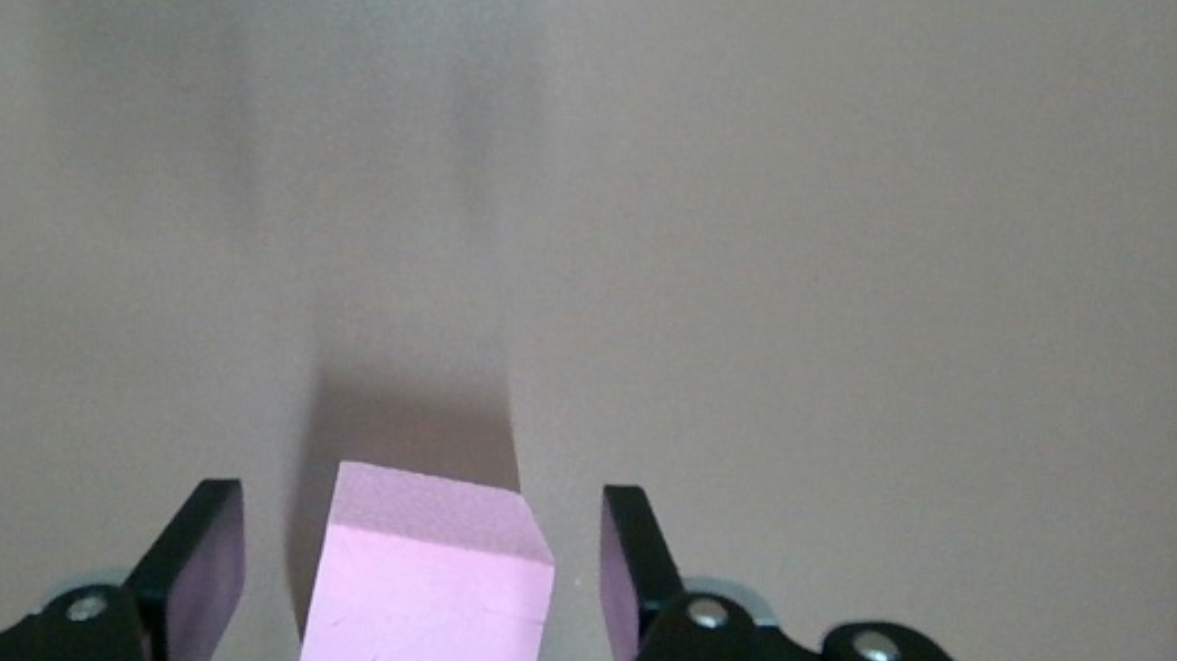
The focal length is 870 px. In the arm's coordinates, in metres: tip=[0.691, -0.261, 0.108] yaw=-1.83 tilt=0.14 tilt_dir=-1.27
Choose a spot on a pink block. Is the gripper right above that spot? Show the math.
Pink block: at (436, 568)
Going straight down, the gripper lands at: (403, 411)
Offset right in the picture ≈ 0.006 m
Offset up in the picture ≈ -0.027 m
Picture right, in the arm's axes = (cos(yaw), sin(yaw)) = (cos(-1.83), sin(-1.83)) = (-0.256, -0.967)
Picture up, in the arm's axes = (-sin(yaw), cos(yaw)) = (0.967, -0.256)
Move = offset right × picture right + offset up × picture up = 0.006 × (-0.256, -0.967) + (-0.027) × (0.967, -0.256) = (-0.028, 0.001) m
Target = tip + move = (0.691, -0.261) + (-0.028, 0.001) = (0.663, -0.260) m
Length of the move = √((-0.028)² + 0.001²) = 0.028 m
Lined up (within 0.02 m)? 0.028 ≥ 0.02, so no
